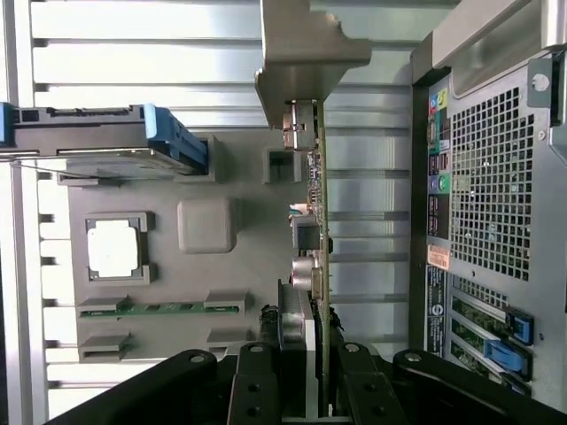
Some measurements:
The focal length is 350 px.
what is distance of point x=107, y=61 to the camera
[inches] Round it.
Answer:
13 inches
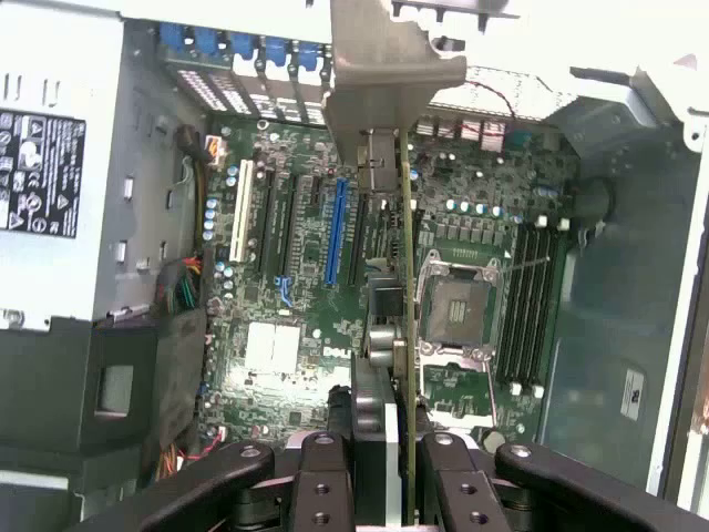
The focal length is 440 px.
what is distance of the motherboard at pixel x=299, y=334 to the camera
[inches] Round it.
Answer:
15 inches
